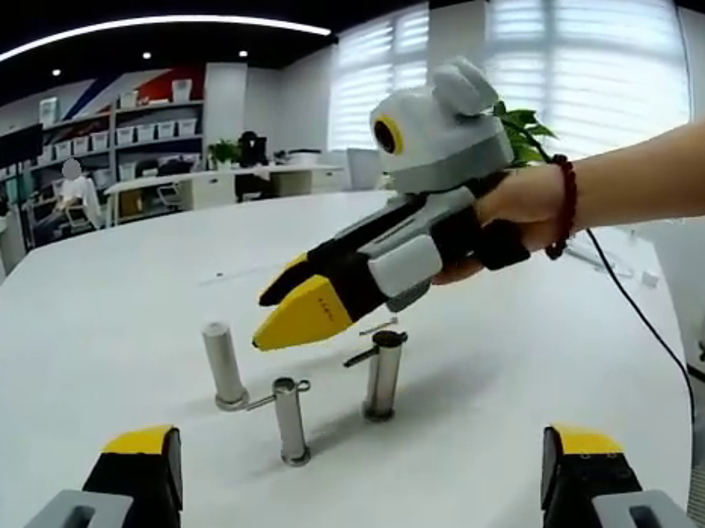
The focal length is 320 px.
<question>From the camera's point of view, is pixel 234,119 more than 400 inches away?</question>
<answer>no</answer>
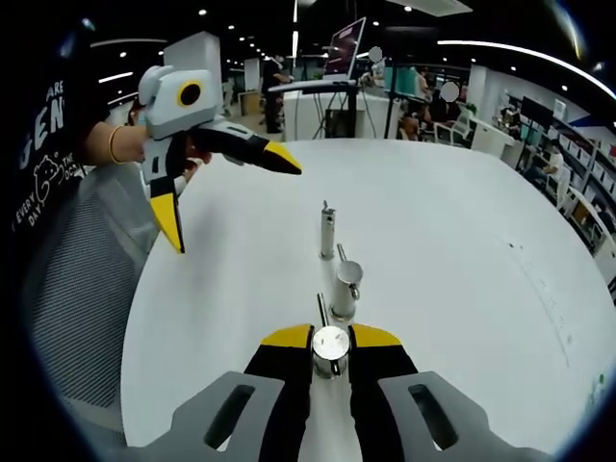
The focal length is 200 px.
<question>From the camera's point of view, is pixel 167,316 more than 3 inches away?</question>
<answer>yes</answer>
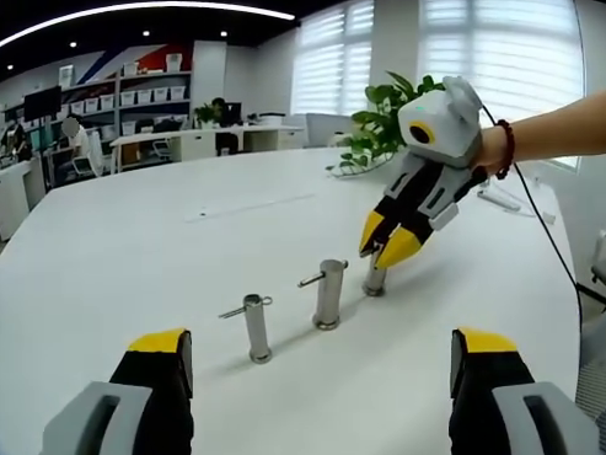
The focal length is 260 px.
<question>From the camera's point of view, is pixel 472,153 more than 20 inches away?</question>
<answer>no</answer>
